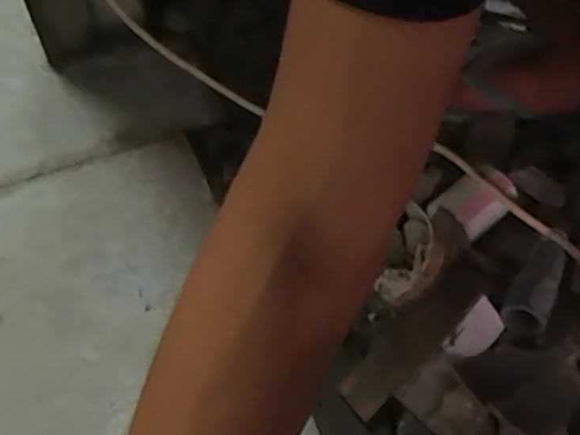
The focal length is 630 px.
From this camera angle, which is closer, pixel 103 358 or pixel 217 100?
pixel 103 358

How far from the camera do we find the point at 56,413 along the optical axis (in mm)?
443

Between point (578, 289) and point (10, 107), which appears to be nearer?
point (578, 289)

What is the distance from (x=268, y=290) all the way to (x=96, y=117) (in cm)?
41.8

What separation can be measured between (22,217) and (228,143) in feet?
0.62

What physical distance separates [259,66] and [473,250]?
1.002 ft

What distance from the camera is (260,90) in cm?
65.6

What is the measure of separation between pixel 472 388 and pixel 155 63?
455 mm

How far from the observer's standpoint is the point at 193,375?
9.72 inches

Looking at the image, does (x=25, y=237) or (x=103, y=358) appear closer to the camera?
(x=103, y=358)

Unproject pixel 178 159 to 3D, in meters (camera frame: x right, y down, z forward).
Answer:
(-0.102, -0.053, 0.580)

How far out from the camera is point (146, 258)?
0.52 m

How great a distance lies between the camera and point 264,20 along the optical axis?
0.69 metres

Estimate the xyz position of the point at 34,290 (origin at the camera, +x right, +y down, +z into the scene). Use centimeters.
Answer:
(-19.8, 5.7, 49.7)

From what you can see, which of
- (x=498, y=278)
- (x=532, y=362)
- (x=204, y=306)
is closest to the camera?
(x=204, y=306)

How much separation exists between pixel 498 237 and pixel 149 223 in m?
0.29

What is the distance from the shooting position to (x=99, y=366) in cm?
46.3

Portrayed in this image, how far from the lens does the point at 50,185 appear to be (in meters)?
0.56

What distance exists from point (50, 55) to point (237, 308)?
0.49 meters

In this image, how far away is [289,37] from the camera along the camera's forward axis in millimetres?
259

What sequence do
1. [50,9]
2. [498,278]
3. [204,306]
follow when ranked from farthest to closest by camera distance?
[50,9]
[498,278]
[204,306]

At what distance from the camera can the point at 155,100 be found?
62.6cm

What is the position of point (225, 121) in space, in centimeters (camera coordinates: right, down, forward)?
(-6.3, -9.4, 61.4)
